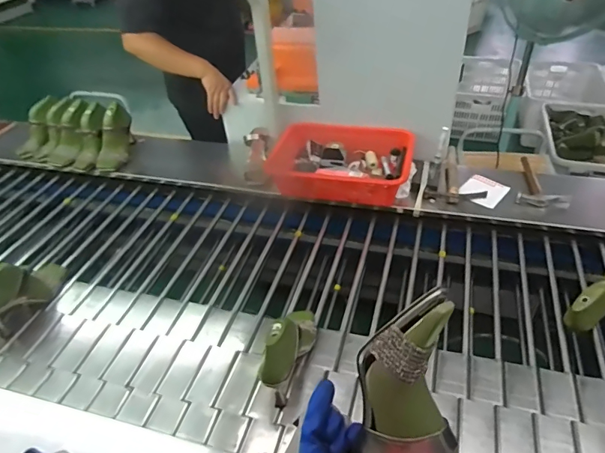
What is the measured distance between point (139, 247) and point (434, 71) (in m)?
1.009

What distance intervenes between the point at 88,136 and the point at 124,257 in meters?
0.543

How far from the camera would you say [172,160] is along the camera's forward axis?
1835mm

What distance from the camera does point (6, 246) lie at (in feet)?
4.360

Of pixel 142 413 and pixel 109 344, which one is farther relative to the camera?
pixel 109 344

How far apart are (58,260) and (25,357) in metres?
0.322

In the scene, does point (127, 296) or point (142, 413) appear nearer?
point (142, 413)

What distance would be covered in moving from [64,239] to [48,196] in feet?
0.732

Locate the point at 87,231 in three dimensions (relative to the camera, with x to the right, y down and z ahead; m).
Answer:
(-0.700, 0.018, 1.415)

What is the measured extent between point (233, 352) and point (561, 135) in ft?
7.498

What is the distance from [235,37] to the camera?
5.847 ft

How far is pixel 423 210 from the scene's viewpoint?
3.880 ft

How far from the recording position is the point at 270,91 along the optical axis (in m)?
1.396

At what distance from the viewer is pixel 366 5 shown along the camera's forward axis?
3.998 feet

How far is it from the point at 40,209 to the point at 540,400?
154.8 centimetres

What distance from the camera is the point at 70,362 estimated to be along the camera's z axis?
95.7 cm

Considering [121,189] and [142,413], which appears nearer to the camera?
[142,413]

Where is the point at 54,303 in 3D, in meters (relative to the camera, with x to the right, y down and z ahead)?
(-0.630, 0.197, 1.104)

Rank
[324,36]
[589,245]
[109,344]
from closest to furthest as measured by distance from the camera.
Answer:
1. [109,344]
2. [589,245]
3. [324,36]

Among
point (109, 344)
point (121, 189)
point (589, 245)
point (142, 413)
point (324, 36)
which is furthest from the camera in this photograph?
point (121, 189)

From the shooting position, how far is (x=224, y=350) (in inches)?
36.85

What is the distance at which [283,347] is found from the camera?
756 millimetres

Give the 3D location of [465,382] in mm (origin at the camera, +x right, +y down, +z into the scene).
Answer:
(318, 306, 816)
